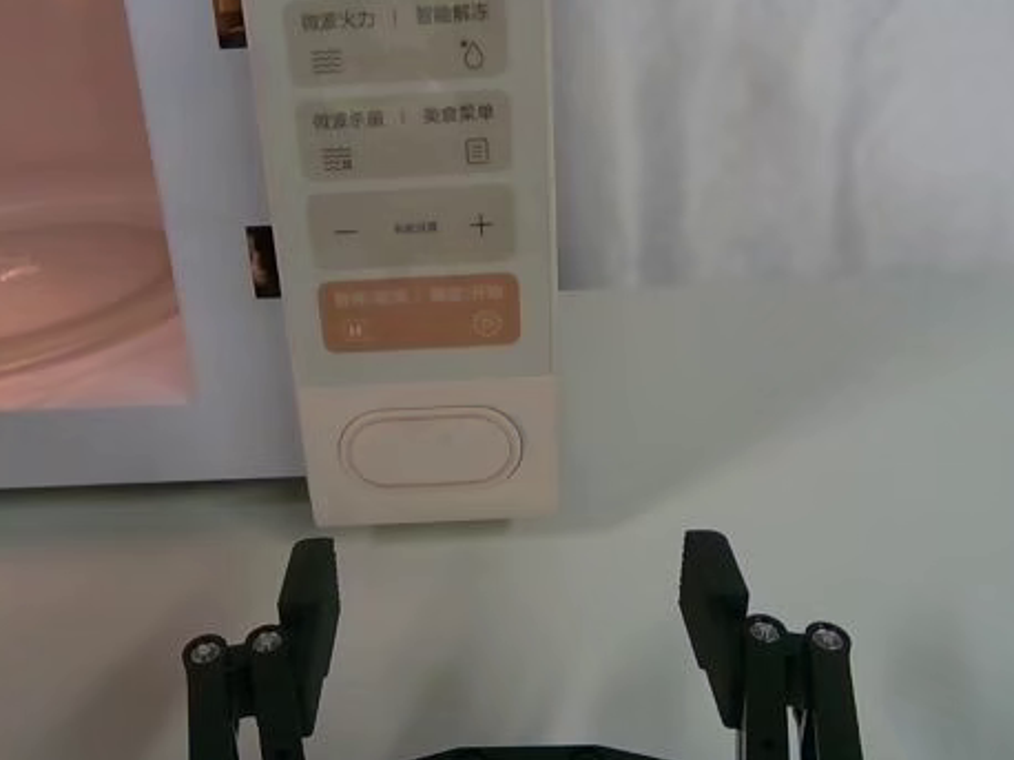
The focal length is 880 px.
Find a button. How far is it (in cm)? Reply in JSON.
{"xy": [452, 444], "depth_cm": 27.1}
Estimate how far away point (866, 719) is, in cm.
22.3
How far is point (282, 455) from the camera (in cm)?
29.9
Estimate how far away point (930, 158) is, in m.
0.540
